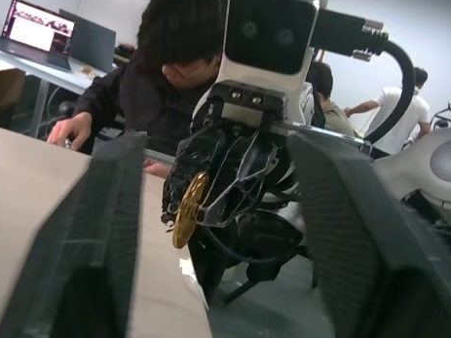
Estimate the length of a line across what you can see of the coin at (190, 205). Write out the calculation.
True span ≈ 2.8 cm
Opposite edges: (178, 247), (200, 171)
Span in pixels = √((200 - 178)² + (247 - 171)²) = 79 px
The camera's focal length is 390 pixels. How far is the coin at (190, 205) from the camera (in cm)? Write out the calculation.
Depth = focal length × true span / span in pixels = 390 × 2.8 / 79 = 13.8 cm
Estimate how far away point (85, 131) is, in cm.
91.4
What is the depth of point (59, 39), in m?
1.594
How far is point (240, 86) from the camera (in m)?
0.200
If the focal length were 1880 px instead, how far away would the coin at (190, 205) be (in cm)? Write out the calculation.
Depth = focal length × true span / span in pixels = 1880 × 2.8 / 79 = 66.6 cm
